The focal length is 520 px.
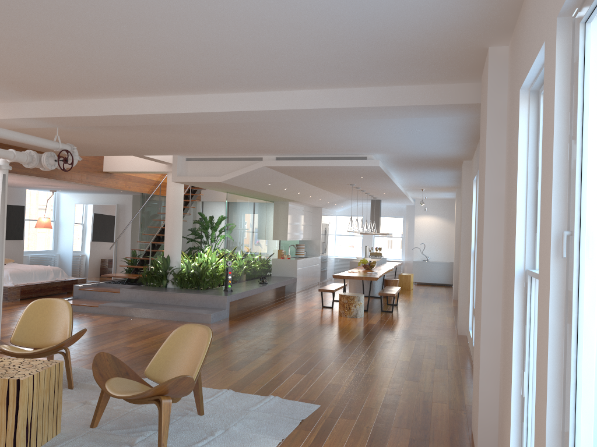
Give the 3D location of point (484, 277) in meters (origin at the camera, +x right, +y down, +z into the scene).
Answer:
(1.25, 0.36, 3.46)

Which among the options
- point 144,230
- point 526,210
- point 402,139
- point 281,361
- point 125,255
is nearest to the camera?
point 526,210

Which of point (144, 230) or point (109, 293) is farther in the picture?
point (144, 230)

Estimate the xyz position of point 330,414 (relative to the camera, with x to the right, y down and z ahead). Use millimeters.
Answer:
(269, 1585, 4291)

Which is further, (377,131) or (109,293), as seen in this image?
(109,293)

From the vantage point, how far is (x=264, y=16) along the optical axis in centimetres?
312

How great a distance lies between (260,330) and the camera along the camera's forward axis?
25.6 ft

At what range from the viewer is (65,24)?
336cm

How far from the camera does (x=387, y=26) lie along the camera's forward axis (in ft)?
10.5

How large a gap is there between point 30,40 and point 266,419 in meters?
3.33

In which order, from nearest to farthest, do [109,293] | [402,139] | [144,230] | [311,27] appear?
[311,27] < [402,139] < [109,293] < [144,230]

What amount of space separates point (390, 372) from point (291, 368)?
3.58ft

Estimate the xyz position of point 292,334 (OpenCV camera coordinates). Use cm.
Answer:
(-9, 163, 754)

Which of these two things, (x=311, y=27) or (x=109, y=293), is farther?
(x=109, y=293)

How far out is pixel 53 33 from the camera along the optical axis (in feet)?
11.5

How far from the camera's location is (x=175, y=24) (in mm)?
3294

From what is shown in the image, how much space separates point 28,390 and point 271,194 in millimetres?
7702

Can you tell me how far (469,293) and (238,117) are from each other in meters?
4.55

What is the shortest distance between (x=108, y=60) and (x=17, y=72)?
102 centimetres

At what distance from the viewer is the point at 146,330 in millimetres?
7472

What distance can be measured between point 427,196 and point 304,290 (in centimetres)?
492

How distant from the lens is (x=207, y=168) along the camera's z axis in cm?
854

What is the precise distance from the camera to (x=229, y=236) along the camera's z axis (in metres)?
10.6
